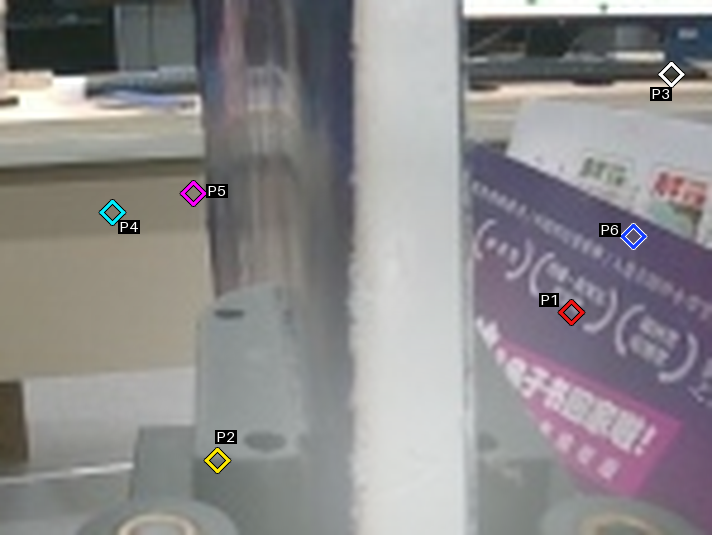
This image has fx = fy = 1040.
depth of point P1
around 30.2 cm

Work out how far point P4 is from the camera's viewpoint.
around 154.2 cm

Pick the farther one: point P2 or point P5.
point P5

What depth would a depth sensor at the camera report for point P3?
around 188.4 cm

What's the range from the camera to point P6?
around 29.1 cm

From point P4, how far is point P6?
around 133.0 cm

